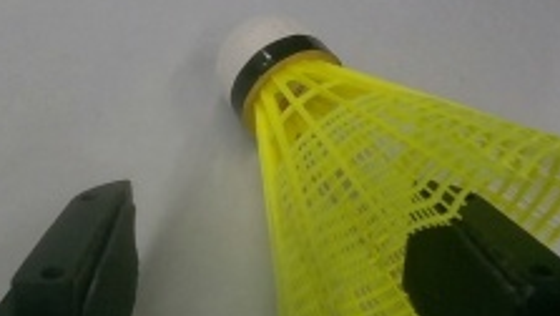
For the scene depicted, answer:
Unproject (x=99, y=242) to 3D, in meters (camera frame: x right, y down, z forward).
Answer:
(-0.027, 0.012, 0.077)

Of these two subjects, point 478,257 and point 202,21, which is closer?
point 478,257

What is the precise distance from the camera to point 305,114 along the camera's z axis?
109 mm

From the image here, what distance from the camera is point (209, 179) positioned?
0.133 m

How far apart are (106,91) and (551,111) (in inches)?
4.96

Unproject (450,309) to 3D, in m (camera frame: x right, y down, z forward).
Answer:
(0.025, 0.023, 0.084)

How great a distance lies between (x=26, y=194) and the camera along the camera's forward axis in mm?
120

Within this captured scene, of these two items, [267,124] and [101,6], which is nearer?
[267,124]

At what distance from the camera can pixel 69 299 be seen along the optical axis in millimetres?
64

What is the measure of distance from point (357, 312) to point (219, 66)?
0.066 metres

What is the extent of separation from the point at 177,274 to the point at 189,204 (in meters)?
0.017

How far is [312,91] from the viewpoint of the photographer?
0.369ft

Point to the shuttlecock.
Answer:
(387,199)

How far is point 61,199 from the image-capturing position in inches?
4.78

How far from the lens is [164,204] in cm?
12.7

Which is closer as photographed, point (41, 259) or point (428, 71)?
point (41, 259)

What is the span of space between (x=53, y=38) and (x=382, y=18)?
95 millimetres

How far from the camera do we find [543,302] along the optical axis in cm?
6.9
